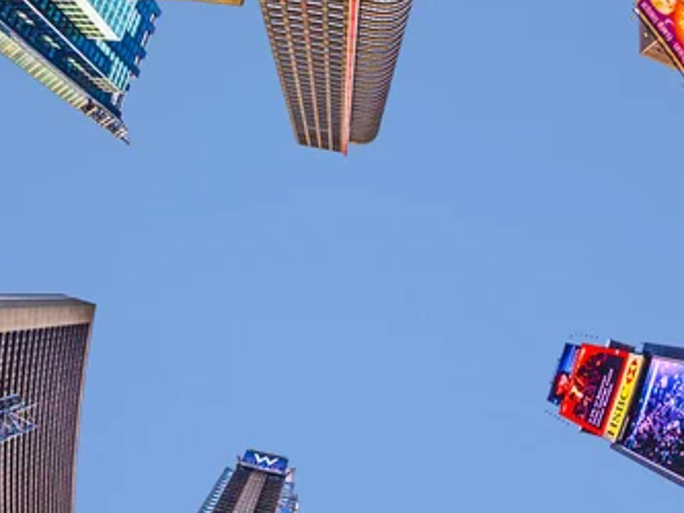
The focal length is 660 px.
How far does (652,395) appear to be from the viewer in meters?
68.2

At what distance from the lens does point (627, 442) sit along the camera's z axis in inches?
2750

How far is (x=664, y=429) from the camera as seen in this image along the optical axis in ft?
208

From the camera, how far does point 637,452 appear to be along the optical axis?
66796mm

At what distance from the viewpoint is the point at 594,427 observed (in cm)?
7888

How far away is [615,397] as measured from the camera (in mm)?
75807
